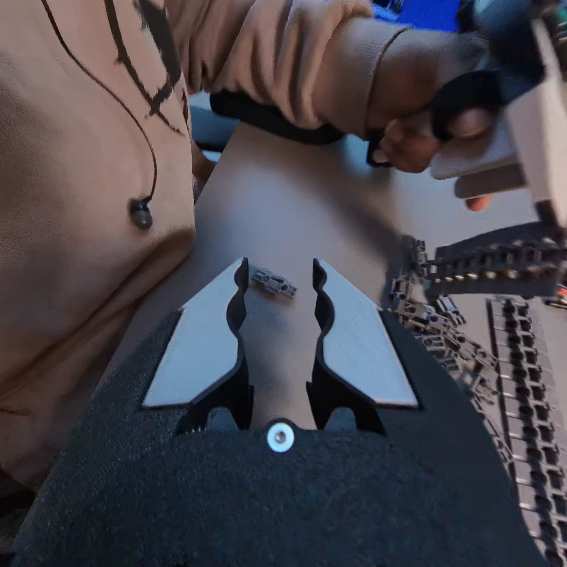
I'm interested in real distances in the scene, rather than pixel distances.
What's the as-the-crow-flies distance from the point at (556,424) to the point at (206,225)? approximately 30.0 cm
How much distance separates the camera from the table at pixel (276,199)? approximately 23.6 cm
The point at (556,424) — depth? approximately 15.9 cm
At what distance from the camera does the point at (557,392) appear? approximately 17.0 cm
Tell me how far into the scene the point at (72,269) sits, measured from the camera. approximately 13.9 cm
Estimate the true distance between the table at pixel (276,199) and the point at (146,247). approximately 12.7 cm
How much distance separates the camera from the point at (206,225)? approximately 22.1 cm
how far away is the point at (54,366) from the camera in this shot approximately 15.9 cm
